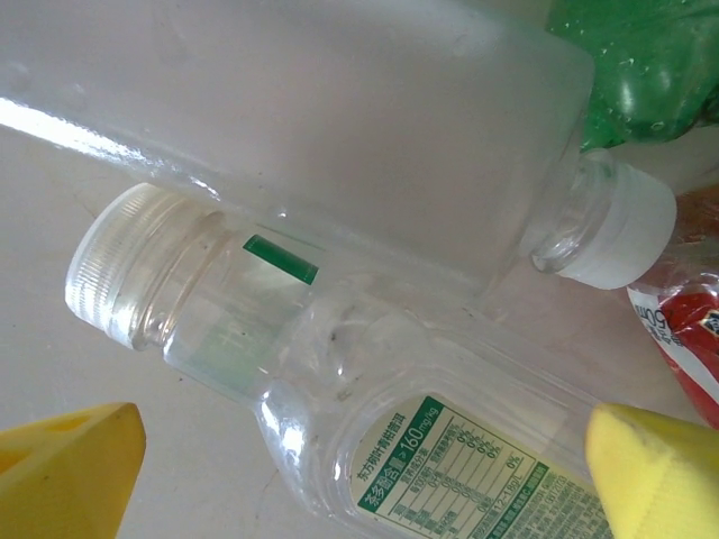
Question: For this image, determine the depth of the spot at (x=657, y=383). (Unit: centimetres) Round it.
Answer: 15 cm.

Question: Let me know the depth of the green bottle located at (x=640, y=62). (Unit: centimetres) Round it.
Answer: 9 cm.

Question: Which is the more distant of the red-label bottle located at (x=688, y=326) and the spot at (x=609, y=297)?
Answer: The spot at (x=609, y=297).

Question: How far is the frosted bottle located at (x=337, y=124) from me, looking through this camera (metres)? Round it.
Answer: 0.08 m.

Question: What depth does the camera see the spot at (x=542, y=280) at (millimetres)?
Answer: 142 mm.

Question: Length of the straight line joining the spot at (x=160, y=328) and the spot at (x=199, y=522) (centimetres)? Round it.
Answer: 10 cm.

